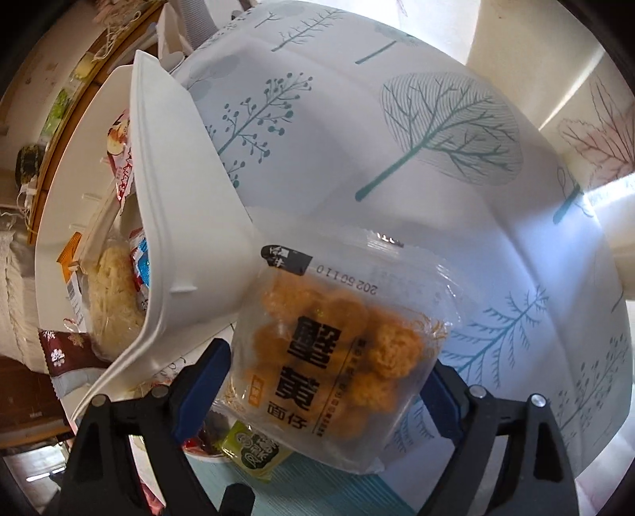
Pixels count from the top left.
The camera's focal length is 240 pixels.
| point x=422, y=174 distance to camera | 12 centimeters |
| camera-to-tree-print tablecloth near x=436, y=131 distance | 12 centimeters |
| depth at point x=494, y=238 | 11 centimeters |
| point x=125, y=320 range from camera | 13 centimeters |
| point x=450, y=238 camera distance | 12 centimeters |
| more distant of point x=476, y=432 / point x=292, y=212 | point x=292, y=212 |
